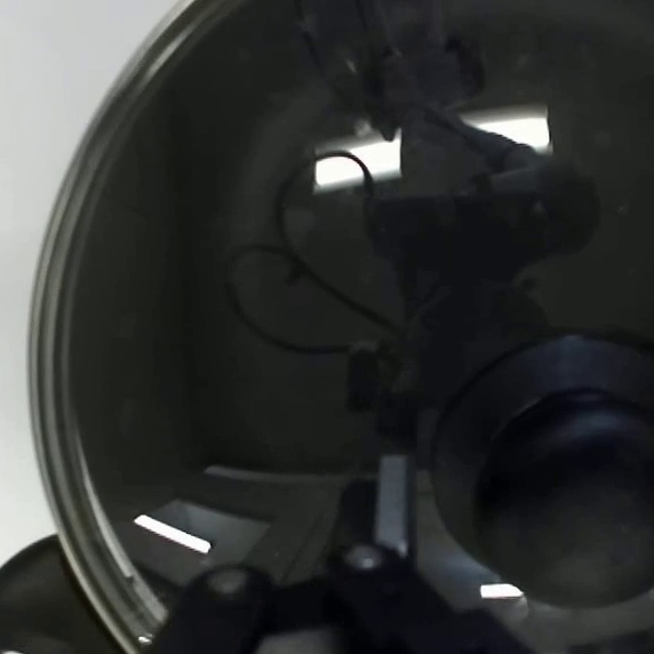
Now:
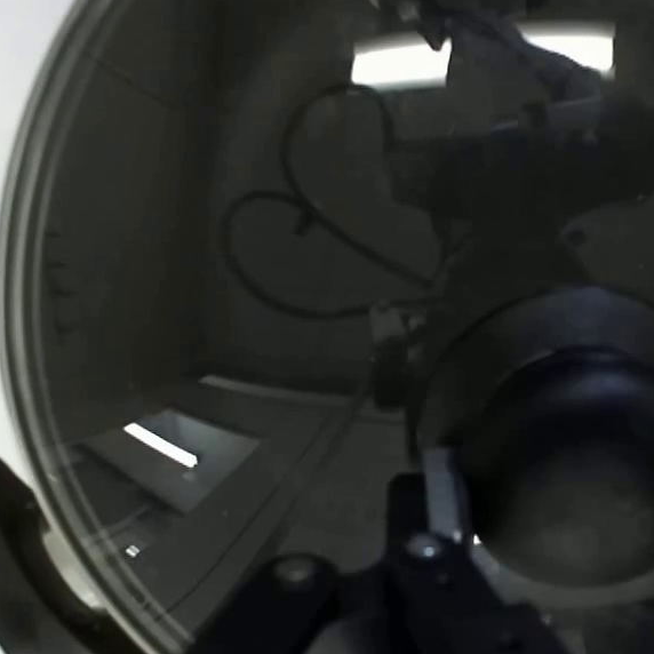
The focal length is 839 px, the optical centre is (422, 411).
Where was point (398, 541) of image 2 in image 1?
on the gripper
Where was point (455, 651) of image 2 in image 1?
on the gripper
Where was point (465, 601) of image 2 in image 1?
on the gripper
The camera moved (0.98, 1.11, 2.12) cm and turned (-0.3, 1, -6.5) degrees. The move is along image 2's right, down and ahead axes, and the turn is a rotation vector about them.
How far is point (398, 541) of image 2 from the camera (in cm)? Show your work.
In image 1: it moves with the camera, so can't triangulate
Estimated depth ≈ 13.4 cm
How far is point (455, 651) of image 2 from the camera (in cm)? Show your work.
In image 1: it moves with the camera, so can't triangulate
Estimated depth ≈ 9.7 cm
